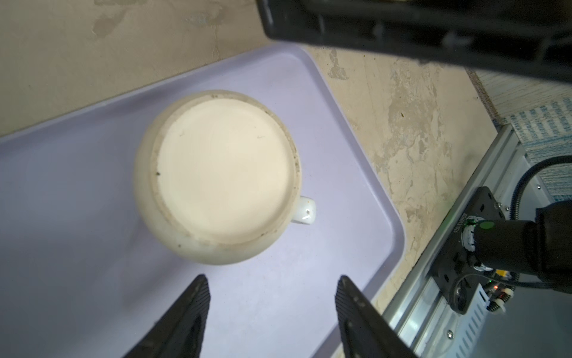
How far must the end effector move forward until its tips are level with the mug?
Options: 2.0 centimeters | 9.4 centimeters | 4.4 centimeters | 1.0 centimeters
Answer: 2.0 centimeters
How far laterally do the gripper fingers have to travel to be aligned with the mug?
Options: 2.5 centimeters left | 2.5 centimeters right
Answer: 2.5 centimeters left
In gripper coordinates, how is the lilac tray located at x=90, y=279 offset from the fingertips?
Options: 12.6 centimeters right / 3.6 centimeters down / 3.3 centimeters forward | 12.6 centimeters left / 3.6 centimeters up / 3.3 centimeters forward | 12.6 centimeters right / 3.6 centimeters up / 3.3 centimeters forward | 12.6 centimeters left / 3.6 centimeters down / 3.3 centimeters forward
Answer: 12.6 centimeters left / 3.6 centimeters down / 3.3 centimeters forward
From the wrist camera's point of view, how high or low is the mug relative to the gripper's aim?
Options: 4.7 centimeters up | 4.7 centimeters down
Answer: 4.7 centimeters up
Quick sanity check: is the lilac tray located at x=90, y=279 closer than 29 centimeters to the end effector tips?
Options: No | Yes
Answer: Yes
